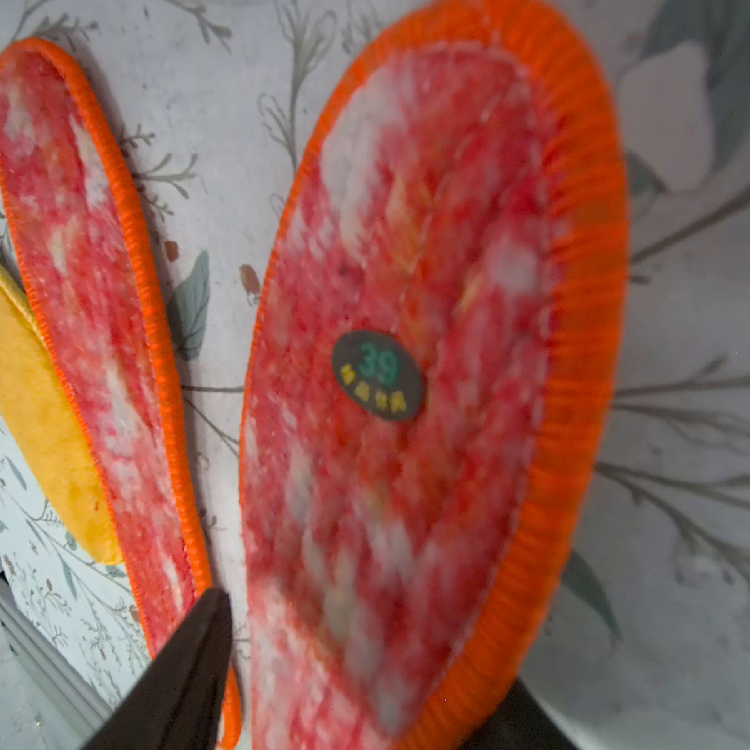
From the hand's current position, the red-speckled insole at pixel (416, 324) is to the right.
